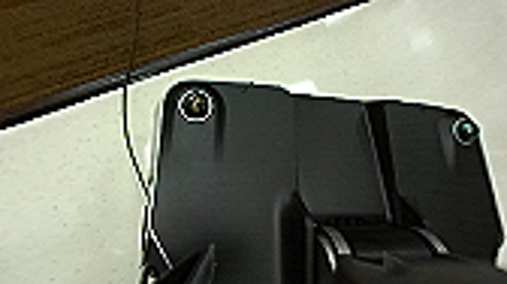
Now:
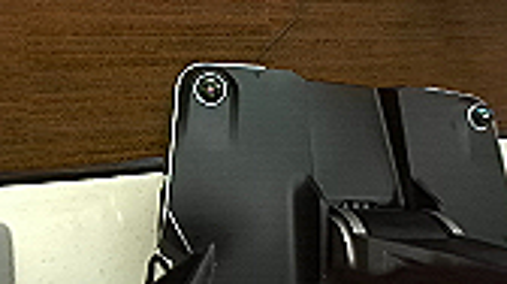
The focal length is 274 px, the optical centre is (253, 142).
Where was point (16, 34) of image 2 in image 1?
out of view
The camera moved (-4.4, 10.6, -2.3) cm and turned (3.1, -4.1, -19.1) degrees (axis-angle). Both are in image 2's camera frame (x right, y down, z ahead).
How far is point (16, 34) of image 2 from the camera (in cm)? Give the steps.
Match in image 1: out of view, so can't triangulate
Depth by eye ≈ 65.4 cm
